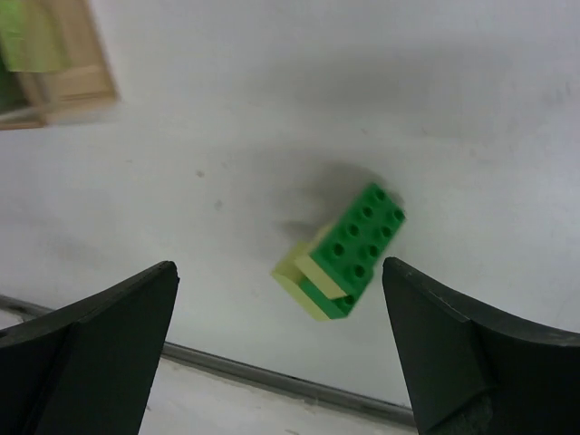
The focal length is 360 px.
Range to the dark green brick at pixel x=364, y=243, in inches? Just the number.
8
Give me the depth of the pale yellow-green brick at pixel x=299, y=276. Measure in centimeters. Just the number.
21
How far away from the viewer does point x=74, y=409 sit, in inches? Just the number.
3
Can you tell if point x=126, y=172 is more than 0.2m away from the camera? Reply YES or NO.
YES
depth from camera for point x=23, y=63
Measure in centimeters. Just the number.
25
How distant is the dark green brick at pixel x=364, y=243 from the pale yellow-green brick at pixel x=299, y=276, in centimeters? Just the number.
4
